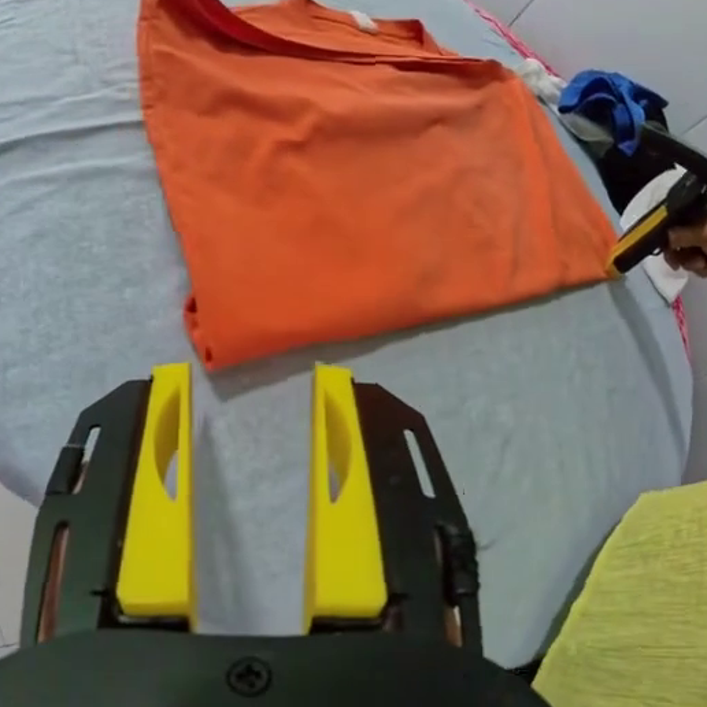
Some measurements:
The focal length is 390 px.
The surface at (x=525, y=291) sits 455 mm from the camera.
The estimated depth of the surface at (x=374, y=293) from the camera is 330 mm.
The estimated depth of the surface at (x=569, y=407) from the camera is 455 mm.
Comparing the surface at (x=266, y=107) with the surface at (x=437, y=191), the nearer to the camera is the surface at (x=266, y=107).
